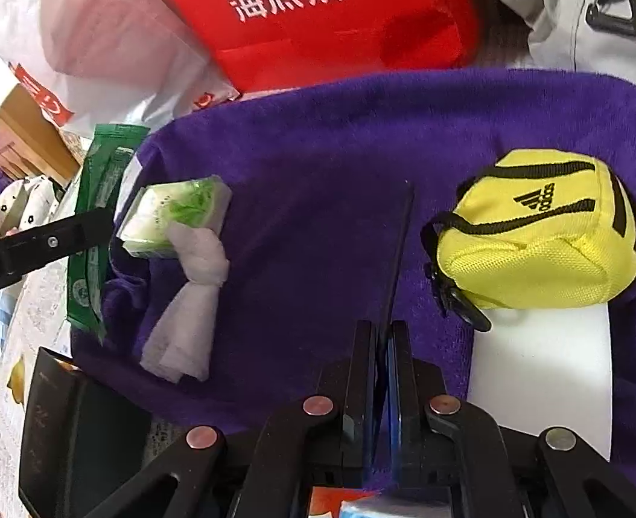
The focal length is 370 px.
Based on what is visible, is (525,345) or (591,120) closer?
(525,345)

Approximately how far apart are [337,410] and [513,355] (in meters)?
0.067

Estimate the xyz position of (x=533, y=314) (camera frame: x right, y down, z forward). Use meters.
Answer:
(0.072, 0.020, 0.110)

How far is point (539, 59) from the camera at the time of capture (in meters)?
0.191

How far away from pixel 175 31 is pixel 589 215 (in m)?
0.363

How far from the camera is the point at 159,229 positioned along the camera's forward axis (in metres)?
0.235

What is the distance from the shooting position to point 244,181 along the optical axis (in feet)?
0.849

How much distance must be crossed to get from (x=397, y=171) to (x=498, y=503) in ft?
0.610

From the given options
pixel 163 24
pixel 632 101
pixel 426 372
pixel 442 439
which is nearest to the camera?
pixel 442 439

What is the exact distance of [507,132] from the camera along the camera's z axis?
0.597ft

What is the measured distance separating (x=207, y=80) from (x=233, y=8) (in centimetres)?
10.8

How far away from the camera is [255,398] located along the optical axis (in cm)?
18.2

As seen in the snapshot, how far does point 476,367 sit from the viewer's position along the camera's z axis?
116 millimetres

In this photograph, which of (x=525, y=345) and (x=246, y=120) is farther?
(x=246, y=120)

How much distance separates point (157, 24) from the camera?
0.907 feet

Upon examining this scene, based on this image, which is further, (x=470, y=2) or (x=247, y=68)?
(x=247, y=68)

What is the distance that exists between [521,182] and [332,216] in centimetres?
10.7

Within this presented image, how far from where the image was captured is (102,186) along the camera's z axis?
0.593 feet

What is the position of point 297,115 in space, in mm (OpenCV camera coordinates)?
(-16, -96, 240)

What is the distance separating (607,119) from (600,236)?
11.6 cm

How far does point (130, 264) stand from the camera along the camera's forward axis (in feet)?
0.817

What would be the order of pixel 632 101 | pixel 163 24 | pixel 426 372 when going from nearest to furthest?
pixel 426 372 < pixel 632 101 < pixel 163 24

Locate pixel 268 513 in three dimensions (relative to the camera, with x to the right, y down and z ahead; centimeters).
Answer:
(-1.0, 4.2, 5.2)
